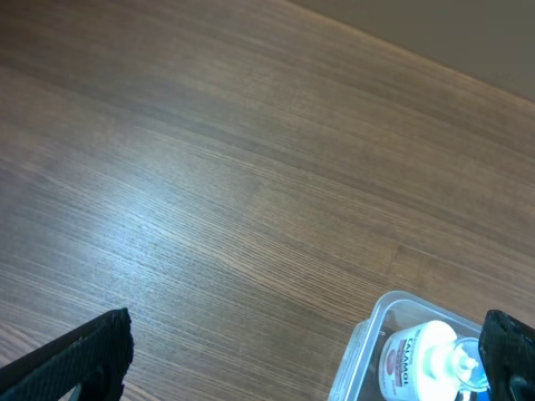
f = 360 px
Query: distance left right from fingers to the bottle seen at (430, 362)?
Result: 8.1 centimeters right
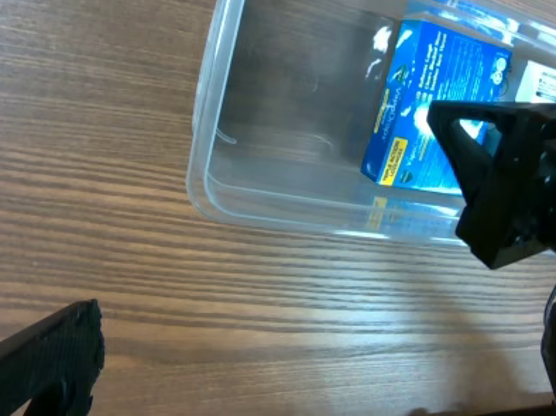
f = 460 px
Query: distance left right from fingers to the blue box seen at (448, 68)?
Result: 8.3 centimeters right
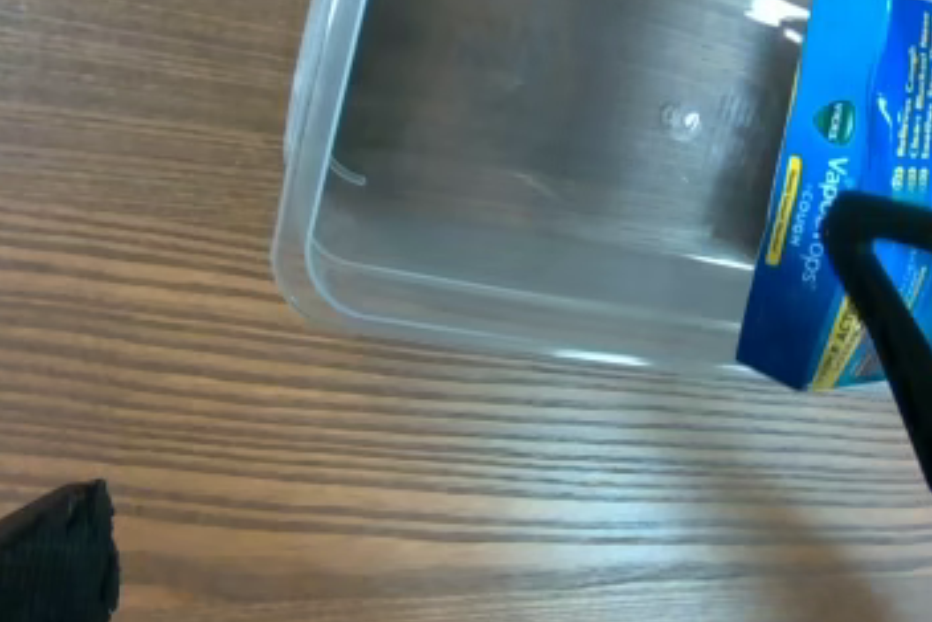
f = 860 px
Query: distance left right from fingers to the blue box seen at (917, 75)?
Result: 10.2 centimeters right
